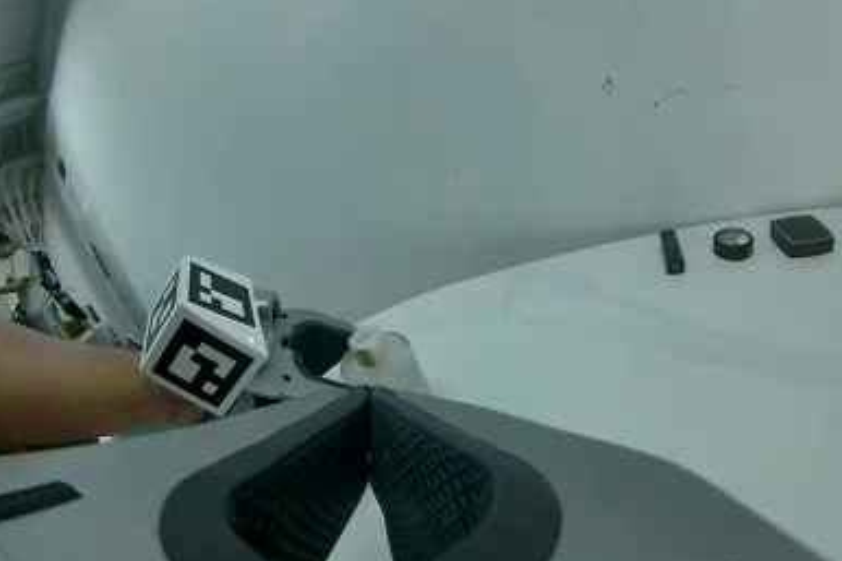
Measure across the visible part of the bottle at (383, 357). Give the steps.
Physical span ≈ 6.1 cm
Endpoints: (346, 354), (416, 361)
Apparent span = sqrt((416 - 346)^2 + (361 - 354)^2) = 70 px
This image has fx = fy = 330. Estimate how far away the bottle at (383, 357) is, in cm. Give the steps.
Depth = focal length * physical span / apparent span = 330 * 6.1 / 70 = 28.8 cm
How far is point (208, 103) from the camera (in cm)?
74.2
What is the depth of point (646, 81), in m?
0.324
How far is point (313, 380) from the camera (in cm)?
23.8
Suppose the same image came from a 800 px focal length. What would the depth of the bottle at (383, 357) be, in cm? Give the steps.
Depth = focal length * physical span / apparent span = 800 * 6.1 / 70 = 69.7 cm
